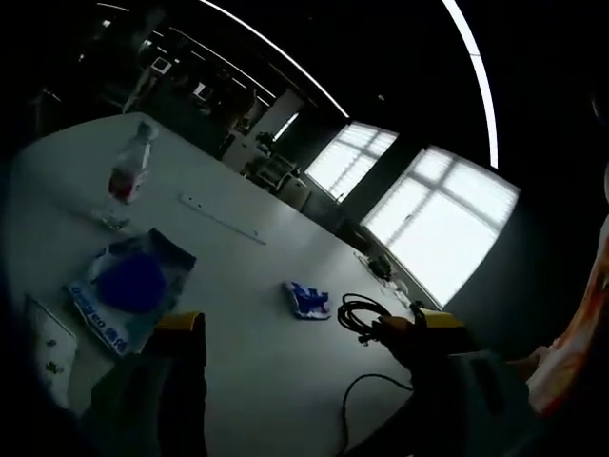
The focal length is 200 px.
Between the spot at pixel 457,229 and the spot at pixel 293,121, the one lying at greater depth is the spot at pixel 293,121.
The camera depth at the spot at pixel 267,159 is 3.24m.
The spot at pixel 364,139 appears at a camera distance of 3.90m.
With the spot at pixel 228,218 set to zero depth, the spot at pixel 363,259 sits at 1.04m.
The estimated depth of the spot at pixel 481,231 from the camera is 1.71m.
The distance of the spot at pixel 364,139 from the spot at pixel 228,218 is about 4.06m.
